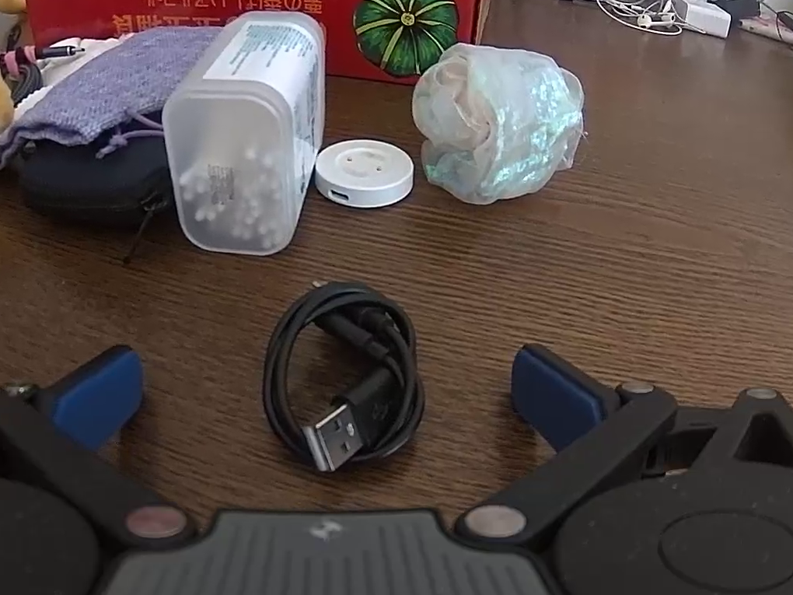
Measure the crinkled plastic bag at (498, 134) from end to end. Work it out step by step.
Physical size ≈ 5.7 cm
Opposite edges: (498, 48), (498, 199)
Size in pixels = 199 − 48 = 151 px
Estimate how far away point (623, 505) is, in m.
0.054
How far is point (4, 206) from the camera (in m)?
0.228
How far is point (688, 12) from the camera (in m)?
0.490
